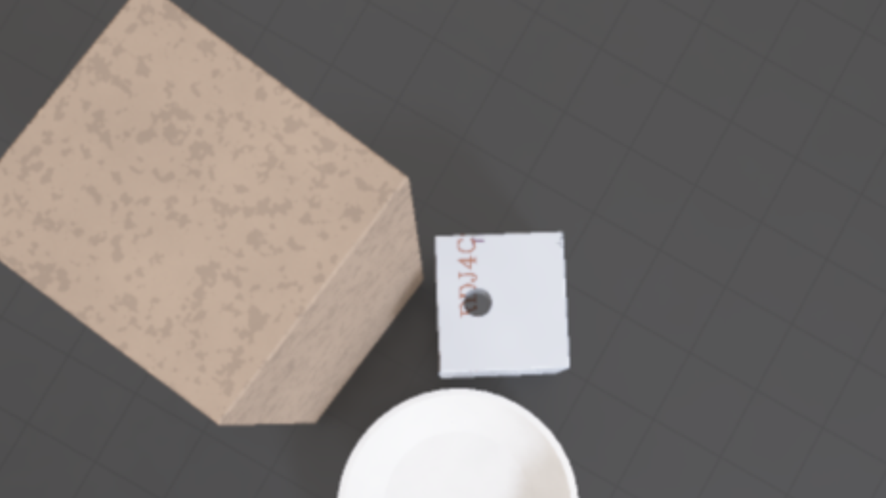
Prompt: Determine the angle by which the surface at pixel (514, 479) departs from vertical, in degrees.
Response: 89°.

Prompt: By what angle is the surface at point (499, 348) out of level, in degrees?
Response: 0°.

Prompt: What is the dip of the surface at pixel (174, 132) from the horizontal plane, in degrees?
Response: 0°.

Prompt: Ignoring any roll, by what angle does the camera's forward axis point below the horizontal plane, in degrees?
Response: 82°.

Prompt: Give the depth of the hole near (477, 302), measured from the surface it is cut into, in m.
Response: 0.02 m.

